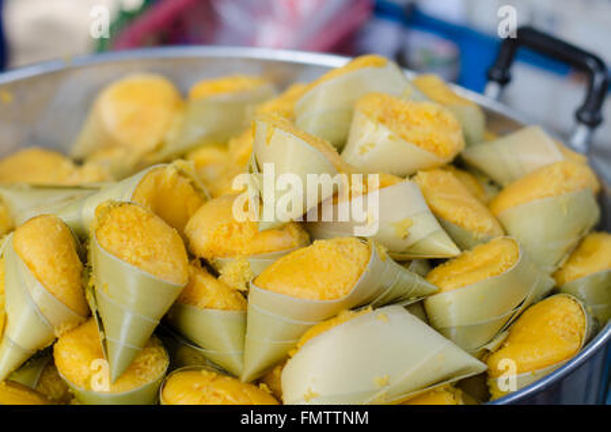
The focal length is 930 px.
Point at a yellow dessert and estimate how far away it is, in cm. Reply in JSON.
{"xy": [235, 232], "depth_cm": 45.5}
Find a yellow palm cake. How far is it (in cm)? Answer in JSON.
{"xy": [211, 390], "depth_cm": 41.9}
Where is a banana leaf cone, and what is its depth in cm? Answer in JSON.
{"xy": [374, 360], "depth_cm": 41.4}
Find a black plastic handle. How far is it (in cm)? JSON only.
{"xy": [560, 55], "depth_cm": 59.8}
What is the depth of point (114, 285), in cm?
42.6
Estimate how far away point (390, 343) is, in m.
0.42
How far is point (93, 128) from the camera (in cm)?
65.9
